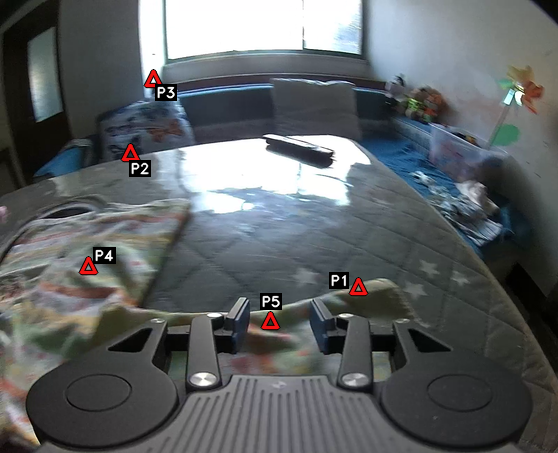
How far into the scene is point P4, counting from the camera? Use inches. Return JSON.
{"answer_in": 9.1}
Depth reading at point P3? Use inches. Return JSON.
{"answer_in": 67.3}
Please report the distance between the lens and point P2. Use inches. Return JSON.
{"answer_in": 53.2}
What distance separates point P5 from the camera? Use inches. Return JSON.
{"answer_in": 7.3}
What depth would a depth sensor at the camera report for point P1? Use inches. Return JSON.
{"answer_in": 7.8}
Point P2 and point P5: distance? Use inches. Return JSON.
{"answer_in": 63.2}
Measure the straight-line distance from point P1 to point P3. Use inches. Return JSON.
{"answer_in": 93.9}
